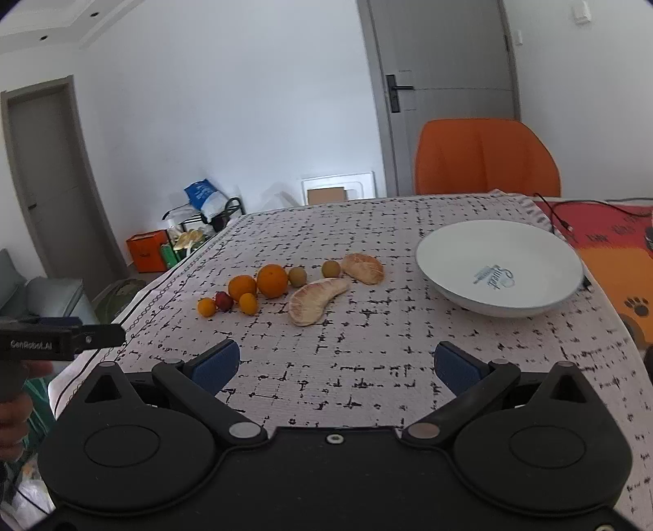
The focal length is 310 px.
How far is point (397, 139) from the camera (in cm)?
167.3
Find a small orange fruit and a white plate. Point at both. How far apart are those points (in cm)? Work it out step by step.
Small orange fruit: at (270, 279), depth ≈ 37.4 cm
White plate: at (495, 268), depth ≈ 34.9 cm
Offset across the image ≈ 28.3 cm
Depth offset = 37.4 - 34.9 = 2.5 cm
Distance = sqrt(offset across the image^2 + depth offset^2) = sqrt(28.3^2 + 2.5^2) = 28.4 cm
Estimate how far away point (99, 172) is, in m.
1.999
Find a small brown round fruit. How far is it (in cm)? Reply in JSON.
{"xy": [329, 268], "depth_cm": 40.2}
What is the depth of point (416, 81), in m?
1.471
